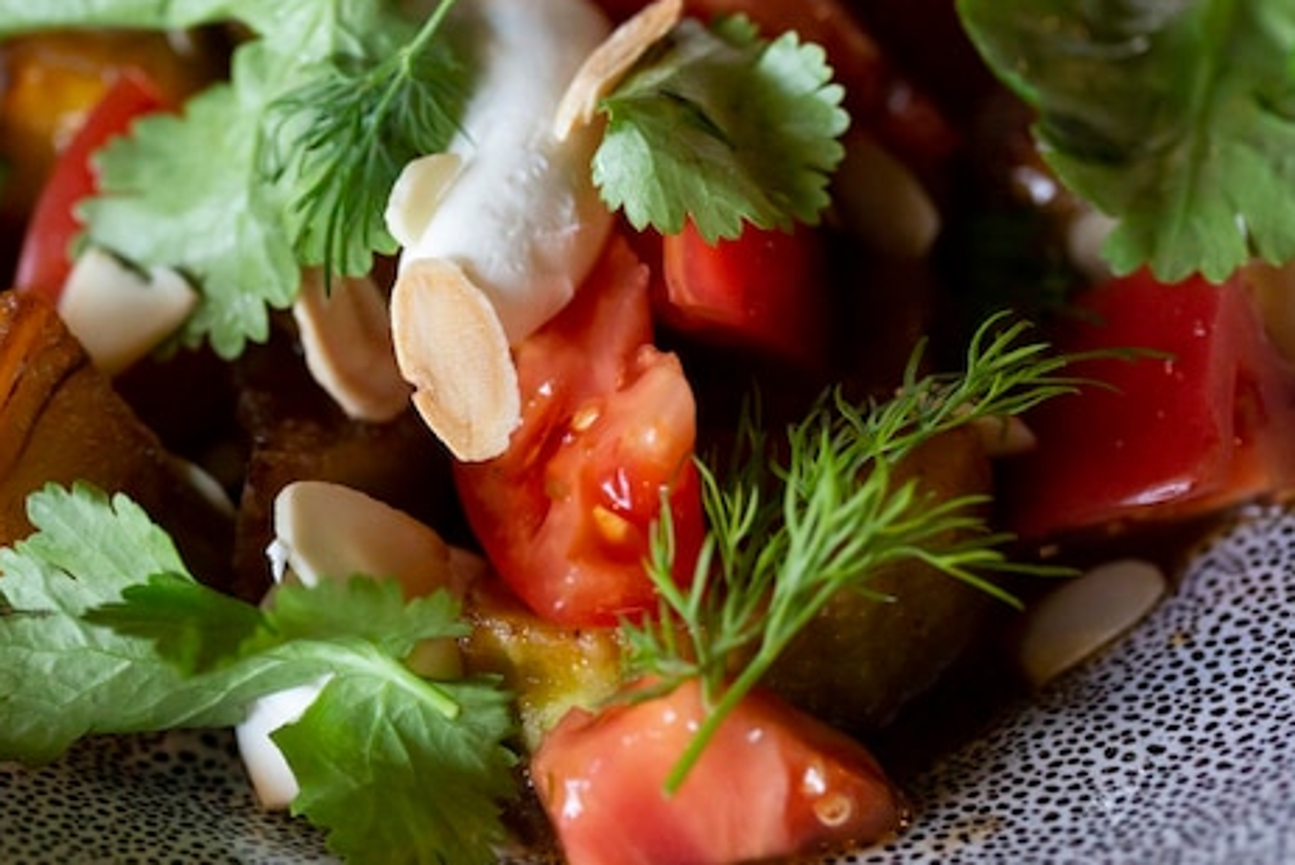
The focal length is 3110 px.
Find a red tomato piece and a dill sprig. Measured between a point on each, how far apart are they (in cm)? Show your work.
Red tomato piece: pixel (591, 457), depth ≈ 22.3 cm
Dill sprig: pixel (832, 524), depth ≈ 21.3 cm
Offset in the image plane ≈ 1.7 cm
Depth offset = 22.3 − 21.3 = 1.0 cm
Distance = √(offset in the image plane² + depth offset²) = √(1.7² + 1.0²) = 2.0 cm
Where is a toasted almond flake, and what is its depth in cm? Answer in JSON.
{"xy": [454, 359], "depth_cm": 22.2}
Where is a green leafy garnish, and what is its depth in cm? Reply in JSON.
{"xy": [281, 85], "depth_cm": 24.0}
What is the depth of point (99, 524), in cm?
22.3
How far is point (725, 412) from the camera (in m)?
0.23
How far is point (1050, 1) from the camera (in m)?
0.26
